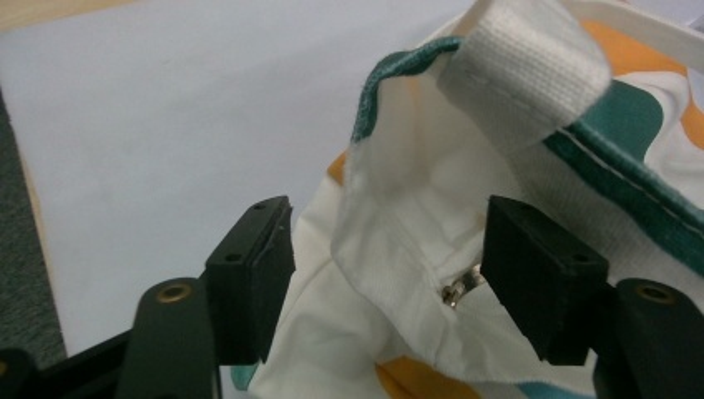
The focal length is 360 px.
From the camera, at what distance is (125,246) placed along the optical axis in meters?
0.201

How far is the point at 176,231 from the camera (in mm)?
207

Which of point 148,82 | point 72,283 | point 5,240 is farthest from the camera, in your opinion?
point 5,240

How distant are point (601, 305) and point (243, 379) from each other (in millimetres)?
168

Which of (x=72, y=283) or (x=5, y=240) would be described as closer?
(x=72, y=283)

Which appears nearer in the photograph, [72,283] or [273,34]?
[72,283]

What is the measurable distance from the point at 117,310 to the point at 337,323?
118 millimetres

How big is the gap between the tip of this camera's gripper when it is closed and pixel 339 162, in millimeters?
120

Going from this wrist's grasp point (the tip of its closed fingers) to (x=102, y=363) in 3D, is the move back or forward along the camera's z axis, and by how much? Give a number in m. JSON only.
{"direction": "back", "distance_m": 0.049}

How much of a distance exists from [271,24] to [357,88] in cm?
8.2

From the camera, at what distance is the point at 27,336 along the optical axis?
0.796 m

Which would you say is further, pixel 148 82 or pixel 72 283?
pixel 148 82

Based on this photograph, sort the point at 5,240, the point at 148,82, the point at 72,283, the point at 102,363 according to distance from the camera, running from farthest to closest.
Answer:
the point at 5,240 > the point at 148,82 > the point at 72,283 > the point at 102,363

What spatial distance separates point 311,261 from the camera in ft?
0.674

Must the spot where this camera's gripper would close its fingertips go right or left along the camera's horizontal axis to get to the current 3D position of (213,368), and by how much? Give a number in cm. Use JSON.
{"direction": "left", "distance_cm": 3.0}

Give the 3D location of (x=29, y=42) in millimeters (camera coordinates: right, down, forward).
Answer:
(-216, -105, 240)

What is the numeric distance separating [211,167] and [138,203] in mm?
46

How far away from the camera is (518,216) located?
8.5 centimetres

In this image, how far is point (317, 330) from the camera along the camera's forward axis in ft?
0.636

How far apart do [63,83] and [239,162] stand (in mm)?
127

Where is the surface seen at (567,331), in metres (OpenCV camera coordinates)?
(0.042, 0.026, 0.070)

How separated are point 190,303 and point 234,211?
15.5cm

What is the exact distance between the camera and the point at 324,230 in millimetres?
213

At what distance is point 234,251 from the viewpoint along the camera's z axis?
7.4 centimetres

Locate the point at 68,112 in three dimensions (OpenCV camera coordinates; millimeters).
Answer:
(-178, -55, 224)

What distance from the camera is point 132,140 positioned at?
223 mm

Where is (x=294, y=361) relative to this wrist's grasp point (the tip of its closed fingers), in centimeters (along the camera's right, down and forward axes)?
(-4.0, 7.7, 7.4)
